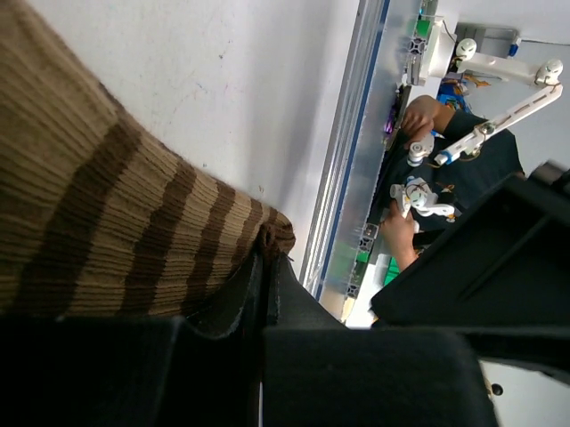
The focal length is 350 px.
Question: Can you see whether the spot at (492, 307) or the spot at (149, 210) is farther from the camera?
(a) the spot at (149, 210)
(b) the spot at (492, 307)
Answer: b

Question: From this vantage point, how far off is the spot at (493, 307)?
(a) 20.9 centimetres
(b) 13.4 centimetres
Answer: b

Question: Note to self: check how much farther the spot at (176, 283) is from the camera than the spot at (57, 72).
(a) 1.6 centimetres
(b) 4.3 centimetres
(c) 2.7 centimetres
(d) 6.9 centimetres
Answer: b

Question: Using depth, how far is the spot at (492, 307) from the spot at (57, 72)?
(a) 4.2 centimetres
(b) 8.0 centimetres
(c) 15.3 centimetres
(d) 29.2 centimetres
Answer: c

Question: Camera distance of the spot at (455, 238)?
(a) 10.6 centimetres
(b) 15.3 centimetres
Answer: b

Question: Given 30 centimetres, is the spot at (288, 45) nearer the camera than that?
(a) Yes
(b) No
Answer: a

